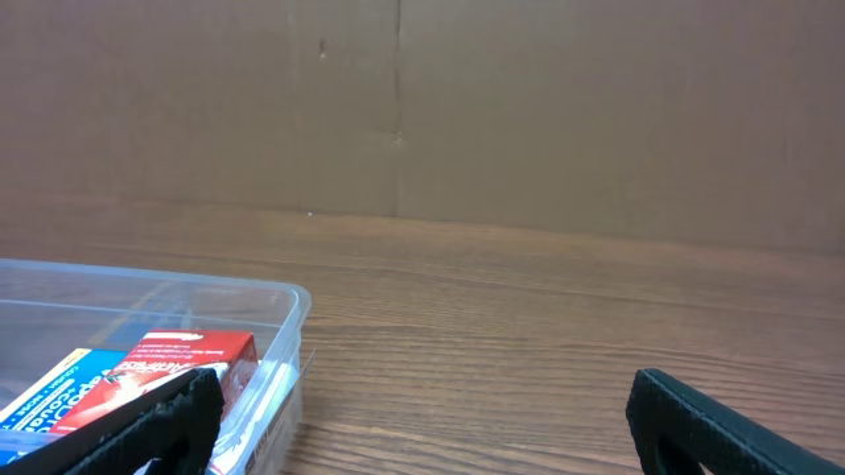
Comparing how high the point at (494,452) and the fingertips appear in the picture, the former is lower.
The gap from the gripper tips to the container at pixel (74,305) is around 33 cm.
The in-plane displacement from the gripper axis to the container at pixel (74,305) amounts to 25 cm left and 10 cm down.
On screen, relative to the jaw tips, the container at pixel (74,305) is higher.
